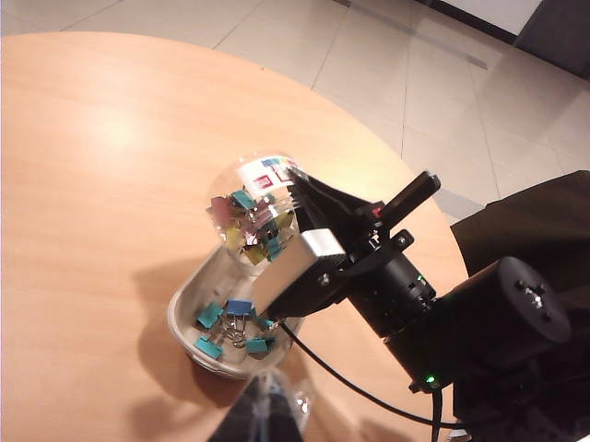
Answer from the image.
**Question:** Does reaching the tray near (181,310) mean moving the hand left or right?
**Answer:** Left.

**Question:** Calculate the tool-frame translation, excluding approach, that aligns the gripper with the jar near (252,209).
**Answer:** Left by 3.4cm, down by 7.5cm.

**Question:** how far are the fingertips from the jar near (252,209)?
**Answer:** 24.9cm.

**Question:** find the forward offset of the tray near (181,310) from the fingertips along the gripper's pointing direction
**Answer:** 23.1cm.

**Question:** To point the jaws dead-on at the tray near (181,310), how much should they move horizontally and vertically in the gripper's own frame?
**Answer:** Left by 10.4cm, down by 17.8cm.

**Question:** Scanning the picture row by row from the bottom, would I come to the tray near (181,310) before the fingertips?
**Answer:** No.

